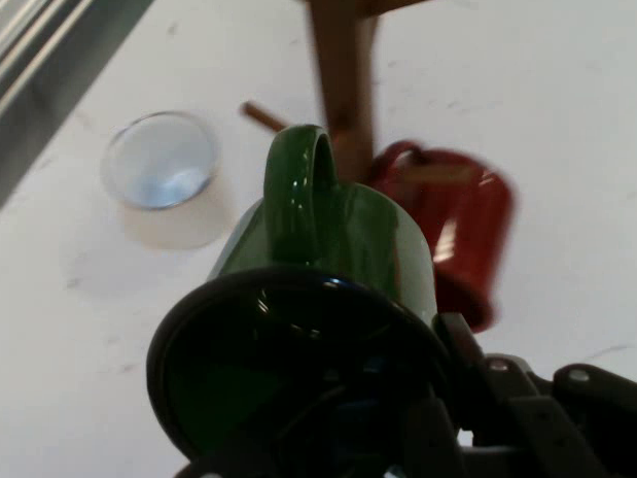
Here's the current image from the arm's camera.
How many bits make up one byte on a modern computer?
Eight bits

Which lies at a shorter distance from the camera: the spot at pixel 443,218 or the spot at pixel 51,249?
The spot at pixel 443,218.

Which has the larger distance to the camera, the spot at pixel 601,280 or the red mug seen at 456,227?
The spot at pixel 601,280.

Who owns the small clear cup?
I can't tell from the photo

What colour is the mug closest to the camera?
Green, with a dark rim

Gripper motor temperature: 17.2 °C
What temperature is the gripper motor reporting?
The gripper motor is reporting 17.2 °C.

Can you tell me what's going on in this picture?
A green mug is right by the dark gripper, with a red mug, a wooden stand and a small clear cup on a pale surface behind it.

